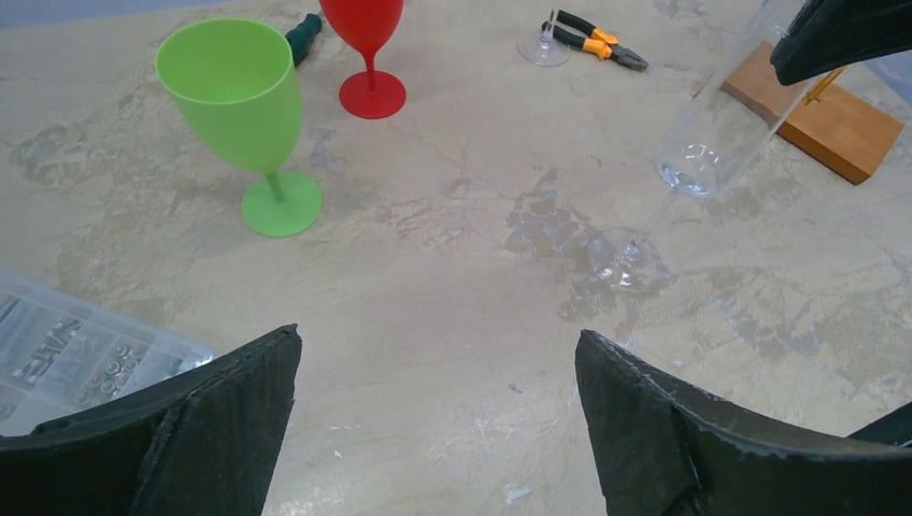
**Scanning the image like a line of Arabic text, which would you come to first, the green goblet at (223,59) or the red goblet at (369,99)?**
the red goblet

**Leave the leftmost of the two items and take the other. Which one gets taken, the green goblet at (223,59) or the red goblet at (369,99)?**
the red goblet

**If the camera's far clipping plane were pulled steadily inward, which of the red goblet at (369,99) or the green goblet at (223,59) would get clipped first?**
the red goblet

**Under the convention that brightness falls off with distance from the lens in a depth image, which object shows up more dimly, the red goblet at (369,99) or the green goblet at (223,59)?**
the red goblet

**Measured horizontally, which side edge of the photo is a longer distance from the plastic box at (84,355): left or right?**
right

